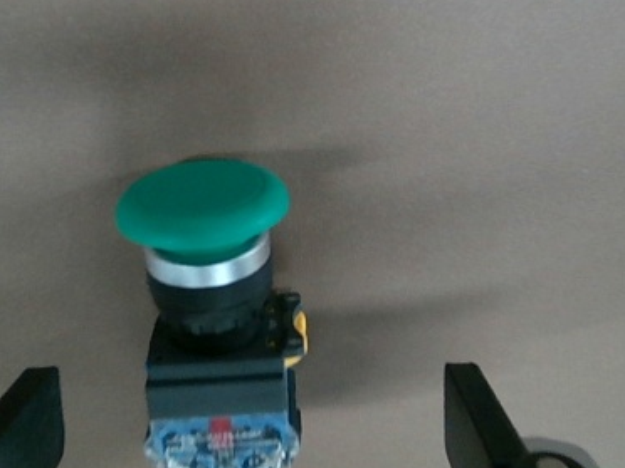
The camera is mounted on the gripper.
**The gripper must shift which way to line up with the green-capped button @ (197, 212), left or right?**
left

